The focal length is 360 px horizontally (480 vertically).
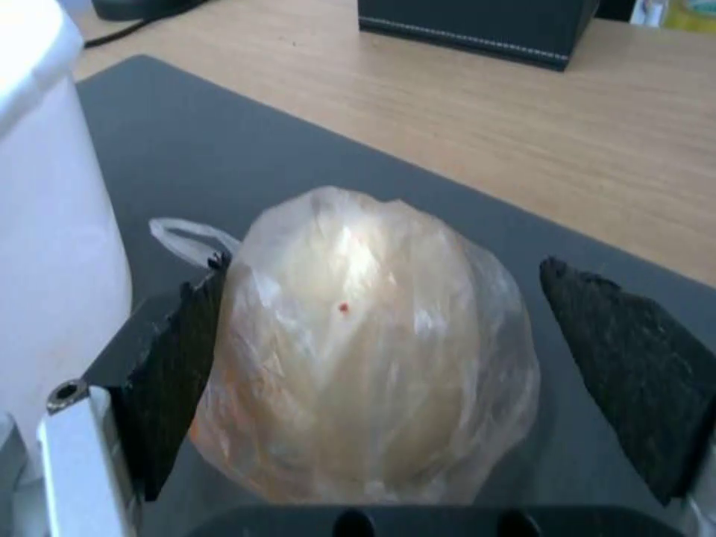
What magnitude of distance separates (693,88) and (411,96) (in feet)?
0.668

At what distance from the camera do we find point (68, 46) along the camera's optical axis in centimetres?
12.1

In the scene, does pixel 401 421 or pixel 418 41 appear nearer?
pixel 401 421

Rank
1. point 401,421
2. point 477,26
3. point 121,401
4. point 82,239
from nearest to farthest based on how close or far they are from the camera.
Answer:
point 121,401 → point 401,421 → point 82,239 → point 477,26

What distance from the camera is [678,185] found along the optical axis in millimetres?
201

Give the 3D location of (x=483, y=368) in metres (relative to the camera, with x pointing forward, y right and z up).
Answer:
(0.104, 0.036, -0.022)

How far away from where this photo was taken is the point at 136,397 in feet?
0.239

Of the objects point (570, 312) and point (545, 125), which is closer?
point (570, 312)

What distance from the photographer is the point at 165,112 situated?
0.304 meters

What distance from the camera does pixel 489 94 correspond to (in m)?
0.278

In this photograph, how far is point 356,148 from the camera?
24.8 centimetres

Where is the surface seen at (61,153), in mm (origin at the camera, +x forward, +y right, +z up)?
(124, -103, 30)

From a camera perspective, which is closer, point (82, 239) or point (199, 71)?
point (82, 239)

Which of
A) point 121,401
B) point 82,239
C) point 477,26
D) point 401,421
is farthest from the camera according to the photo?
point 477,26

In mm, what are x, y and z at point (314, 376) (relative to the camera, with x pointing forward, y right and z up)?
(98, -12, -22)

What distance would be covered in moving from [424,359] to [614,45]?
338 mm

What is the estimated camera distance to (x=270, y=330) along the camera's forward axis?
0.101m

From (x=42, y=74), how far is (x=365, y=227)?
0.100 m

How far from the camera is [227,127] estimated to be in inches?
11.03

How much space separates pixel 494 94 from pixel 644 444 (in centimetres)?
24.0

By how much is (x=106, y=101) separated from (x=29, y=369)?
281 millimetres

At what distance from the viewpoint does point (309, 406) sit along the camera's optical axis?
3.84 inches

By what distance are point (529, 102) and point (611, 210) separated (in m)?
0.102
